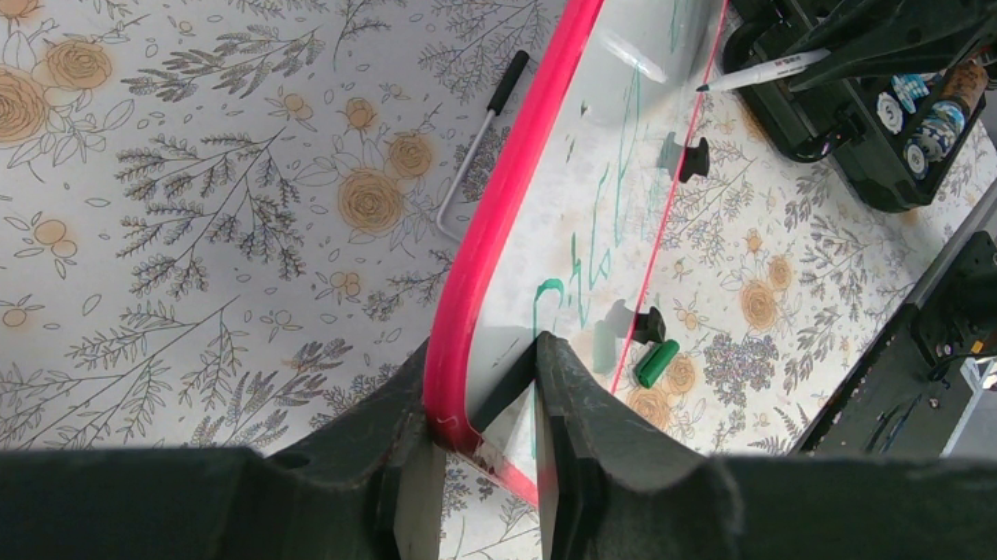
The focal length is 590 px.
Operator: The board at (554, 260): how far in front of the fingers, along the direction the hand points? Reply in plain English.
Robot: The forward distance from the fingertips along the gripper's pointing direction to the board is 0.011m.
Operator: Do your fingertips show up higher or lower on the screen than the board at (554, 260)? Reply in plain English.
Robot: The fingertips are lower in the image.
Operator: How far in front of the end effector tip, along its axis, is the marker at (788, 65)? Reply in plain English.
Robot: Counting only the direction the gripper points, the marker at (788, 65) is ahead of the jaw tips by 0.219m.
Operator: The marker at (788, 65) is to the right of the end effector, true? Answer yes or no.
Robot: yes
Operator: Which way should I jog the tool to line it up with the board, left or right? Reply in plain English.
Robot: Compared with the jaws, the board is off to the right.
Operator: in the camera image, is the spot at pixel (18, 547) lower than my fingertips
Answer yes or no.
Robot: Yes.
